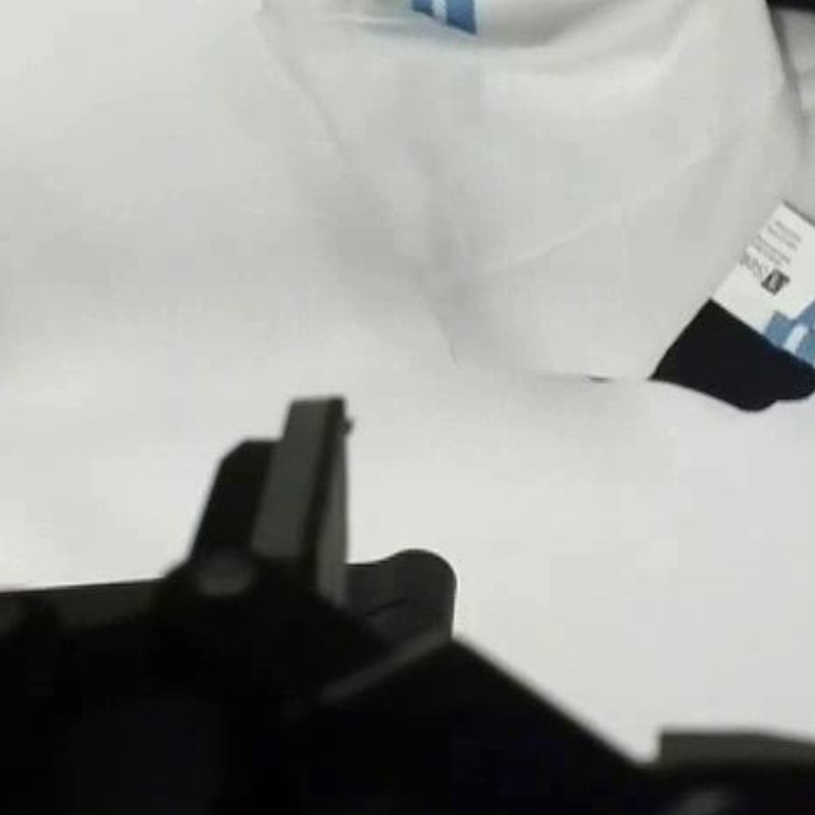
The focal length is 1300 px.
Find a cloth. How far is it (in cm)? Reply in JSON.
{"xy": [517, 29], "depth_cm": 45.8}
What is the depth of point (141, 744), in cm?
11.3
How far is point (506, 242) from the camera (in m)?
0.496
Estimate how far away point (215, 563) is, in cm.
11.7
